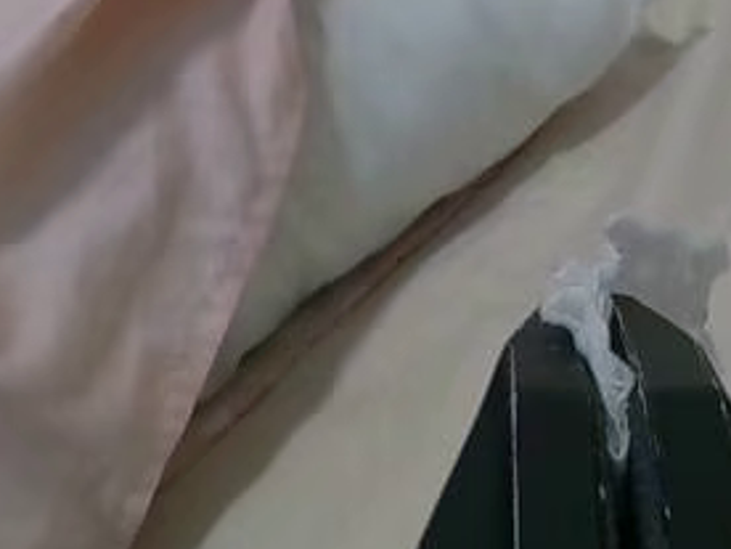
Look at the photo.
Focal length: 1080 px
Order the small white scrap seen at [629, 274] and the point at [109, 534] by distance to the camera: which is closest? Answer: the small white scrap seen at [629, 274]
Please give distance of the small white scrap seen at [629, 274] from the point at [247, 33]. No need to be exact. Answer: approximately 277 millimetres
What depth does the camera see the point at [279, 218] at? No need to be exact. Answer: approximately 381 millimetres
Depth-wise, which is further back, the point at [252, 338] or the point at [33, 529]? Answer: the point at [252, 338]
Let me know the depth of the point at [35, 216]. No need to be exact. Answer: approximately 322 millimetres
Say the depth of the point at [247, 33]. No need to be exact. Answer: approximately 368 millimetres
